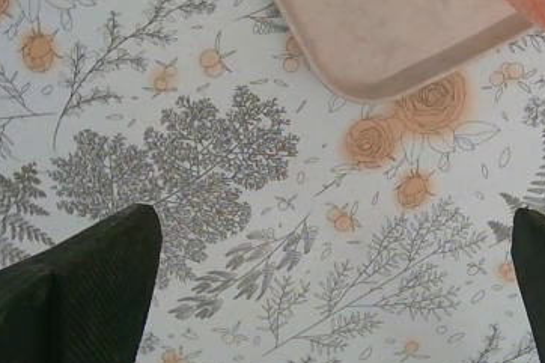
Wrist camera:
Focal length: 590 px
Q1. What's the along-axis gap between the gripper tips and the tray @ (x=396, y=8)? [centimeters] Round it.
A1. 17 cm.

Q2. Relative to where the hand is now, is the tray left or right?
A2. Right.

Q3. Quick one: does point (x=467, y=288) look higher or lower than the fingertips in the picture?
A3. Lower.

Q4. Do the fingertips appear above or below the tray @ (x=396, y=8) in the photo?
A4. Below.

